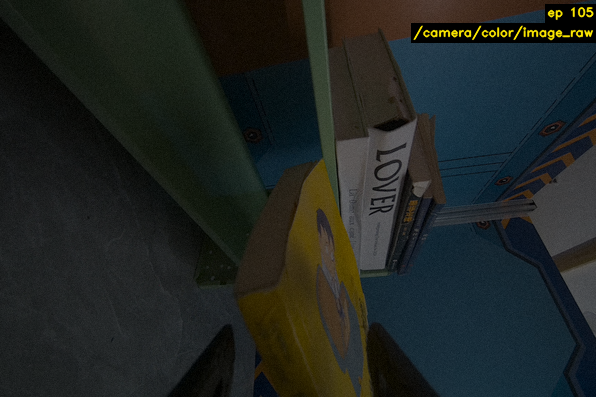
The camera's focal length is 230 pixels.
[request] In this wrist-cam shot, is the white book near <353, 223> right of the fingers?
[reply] Yes
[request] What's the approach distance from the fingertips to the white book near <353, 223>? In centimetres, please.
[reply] ~17.1 centimeters
